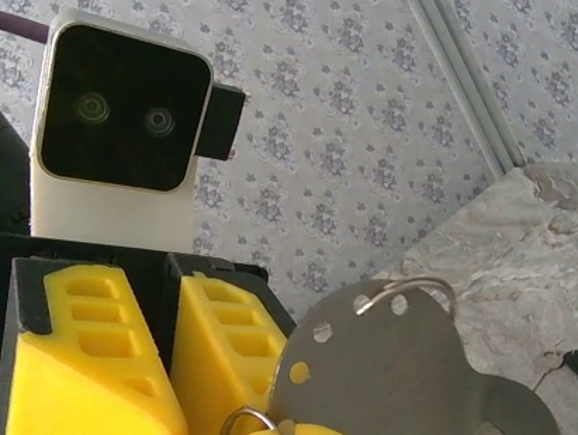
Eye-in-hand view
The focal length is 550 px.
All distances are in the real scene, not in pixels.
1. The spot at pixel (512, 61) is how far from the spot at pixel (574, 130)?
Roughly 12.4 cm
2. Distance of the spot at pixel (484, 268) from camera < 80 cm?
Yes
3. More than 50 cm between the camera and the spot at pixel (512, 61)?
Yes
4. Give the range difference of the spot at pixel (574, 130) relative to the spot at pixel (165, 85).
Roughly 58.2 cm
5. Could you estimate how far the spot at pixel (529, 335) is from the camera?
Roughly 50.1 cm
6. What's the camera depth reading for the spot at pixel (175, 130)?
Roughly 16.3 cm
7. Please report the distance between the lens and the spot at pixel (537, 228).
Roughly 64.9 cm
